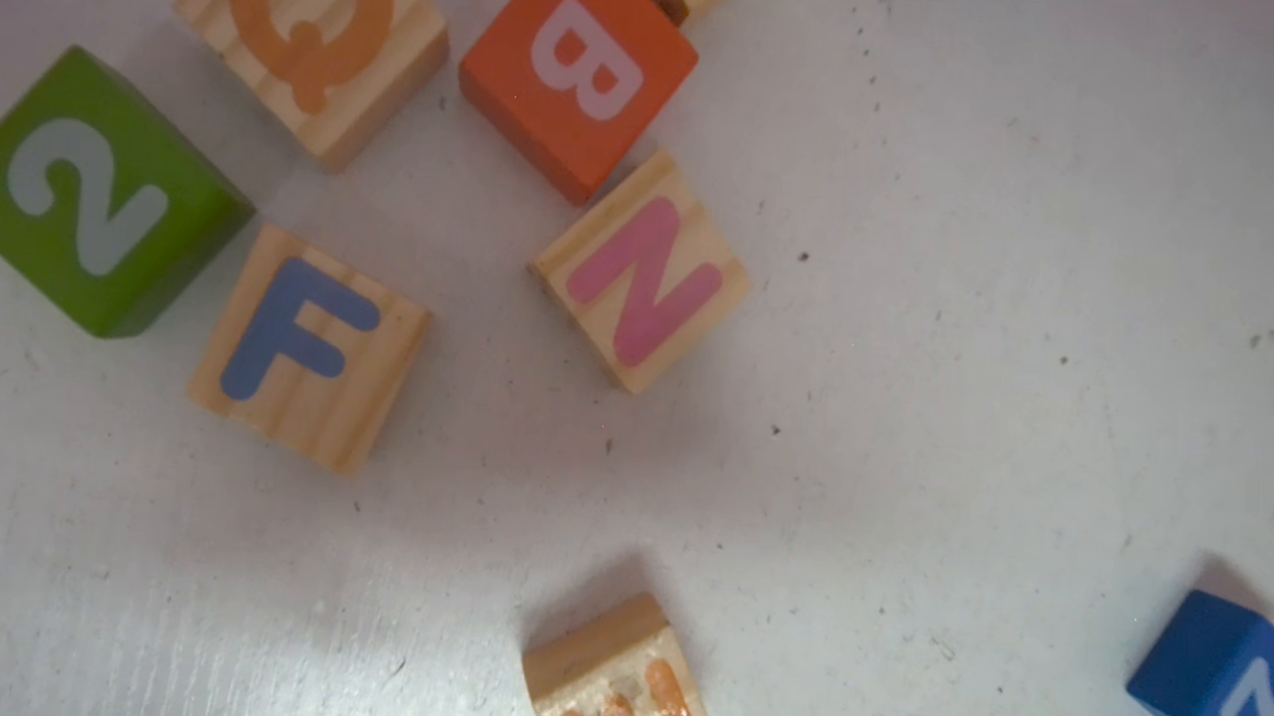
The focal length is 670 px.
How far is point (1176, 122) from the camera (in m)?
0.151
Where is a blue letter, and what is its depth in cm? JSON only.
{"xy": [277, 337], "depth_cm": 10.9}
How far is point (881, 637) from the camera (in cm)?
15.3
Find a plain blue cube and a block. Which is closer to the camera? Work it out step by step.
Plain blue cube: at (1225, 680), depth ≈ 15.3 cm
Block: at (86, 188), depth ≈ 10.1 cm
Depths: 10.1 < 15.3
Closer to the camera: block
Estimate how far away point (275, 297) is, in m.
0.108
